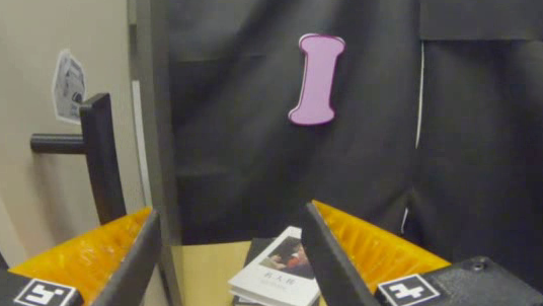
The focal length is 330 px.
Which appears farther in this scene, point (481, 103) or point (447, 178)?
point (447, 178)

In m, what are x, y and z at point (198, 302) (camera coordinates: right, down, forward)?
(-0.150, 0.410, 0.675)

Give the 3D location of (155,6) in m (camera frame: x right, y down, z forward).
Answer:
(-0.124, -0.177, 0.298)

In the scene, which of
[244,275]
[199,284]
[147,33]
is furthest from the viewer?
[199,284]

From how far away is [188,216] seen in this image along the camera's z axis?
96.5cm

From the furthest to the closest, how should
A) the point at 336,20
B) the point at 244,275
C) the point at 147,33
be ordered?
the point at 336,20 > the point at 244,275 > the point at 147,33

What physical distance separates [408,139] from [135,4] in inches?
37.39

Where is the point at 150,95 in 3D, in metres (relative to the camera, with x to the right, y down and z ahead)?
(-0.125, -0.064, 0.310)

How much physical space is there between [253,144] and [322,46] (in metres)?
0.377

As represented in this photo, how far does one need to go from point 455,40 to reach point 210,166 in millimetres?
817

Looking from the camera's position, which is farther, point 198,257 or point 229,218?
point 229,218

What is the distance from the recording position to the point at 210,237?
100.6 centimetres

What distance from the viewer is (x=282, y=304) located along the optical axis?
0.579 meters

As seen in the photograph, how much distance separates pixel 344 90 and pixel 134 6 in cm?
74.6

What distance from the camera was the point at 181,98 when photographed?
2.755ft

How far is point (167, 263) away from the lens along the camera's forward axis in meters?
0.411

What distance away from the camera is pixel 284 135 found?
93.9 centimetres

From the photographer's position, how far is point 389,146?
1001mm

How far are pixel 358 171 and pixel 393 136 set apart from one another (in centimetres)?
16.9

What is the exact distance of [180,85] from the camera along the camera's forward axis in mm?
826

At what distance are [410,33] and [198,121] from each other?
71.6 centimetres

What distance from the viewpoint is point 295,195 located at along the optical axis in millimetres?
1014

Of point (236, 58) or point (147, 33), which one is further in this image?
point (236, 58)
